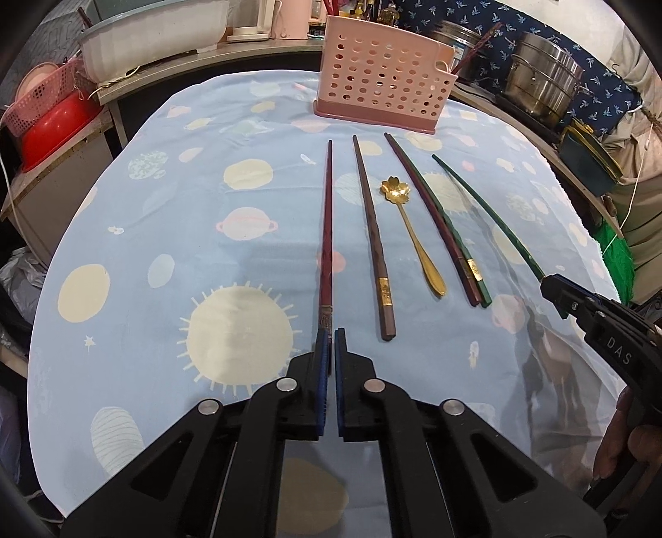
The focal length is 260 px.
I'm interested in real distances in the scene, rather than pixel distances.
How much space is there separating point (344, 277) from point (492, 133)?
45.6cm

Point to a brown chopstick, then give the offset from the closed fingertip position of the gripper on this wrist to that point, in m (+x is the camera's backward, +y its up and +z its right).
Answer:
(372, 236), offset (-0.054, 0.058, 0.031)

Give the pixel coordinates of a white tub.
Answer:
[157, 46]

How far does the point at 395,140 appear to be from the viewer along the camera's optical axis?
0.286 metres

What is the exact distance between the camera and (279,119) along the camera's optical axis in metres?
0.275

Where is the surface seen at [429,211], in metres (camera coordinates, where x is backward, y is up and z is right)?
(-0.215, 0.052, 0.089)

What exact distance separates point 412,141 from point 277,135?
170 millimetres

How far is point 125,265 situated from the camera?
0.469 feet

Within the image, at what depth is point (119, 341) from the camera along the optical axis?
113 mm

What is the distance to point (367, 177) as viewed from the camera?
0.227 metres

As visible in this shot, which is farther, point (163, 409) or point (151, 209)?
point (151, 209)

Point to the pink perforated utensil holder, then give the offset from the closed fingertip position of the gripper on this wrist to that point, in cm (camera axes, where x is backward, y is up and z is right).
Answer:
[383,73], offset (-11.4, 27.9, 6.5)

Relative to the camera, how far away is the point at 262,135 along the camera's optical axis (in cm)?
25.0

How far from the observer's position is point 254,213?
18.4 cm

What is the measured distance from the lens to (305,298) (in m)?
0.151

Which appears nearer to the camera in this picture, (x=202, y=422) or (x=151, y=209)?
(x=202, y=422)

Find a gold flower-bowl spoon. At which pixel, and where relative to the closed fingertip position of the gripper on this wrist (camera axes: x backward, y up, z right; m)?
[408,228], offset (-0.067, 0.068, 0.062)

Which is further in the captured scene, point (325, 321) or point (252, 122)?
point (252, 122)

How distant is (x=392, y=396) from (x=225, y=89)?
466 millimetres

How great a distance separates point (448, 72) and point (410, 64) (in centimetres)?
7.7

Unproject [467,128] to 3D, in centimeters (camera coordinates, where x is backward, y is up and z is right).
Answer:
(-35.9, 25.2, 24.4)

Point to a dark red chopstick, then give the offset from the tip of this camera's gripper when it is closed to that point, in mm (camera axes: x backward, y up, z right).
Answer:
(327, 232), offset (-52, 61, -2)
